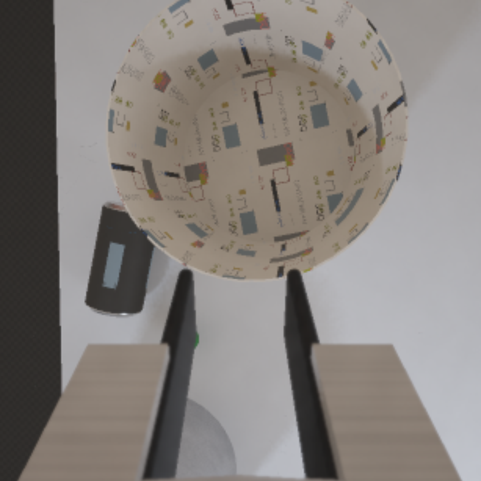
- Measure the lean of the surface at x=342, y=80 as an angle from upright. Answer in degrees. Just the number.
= 7
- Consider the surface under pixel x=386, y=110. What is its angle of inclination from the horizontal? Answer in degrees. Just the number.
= 83
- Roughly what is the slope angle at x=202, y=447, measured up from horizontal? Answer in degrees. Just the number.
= 88
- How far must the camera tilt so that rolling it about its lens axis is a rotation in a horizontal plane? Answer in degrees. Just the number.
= 9
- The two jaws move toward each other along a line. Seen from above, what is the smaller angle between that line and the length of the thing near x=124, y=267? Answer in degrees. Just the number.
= 78
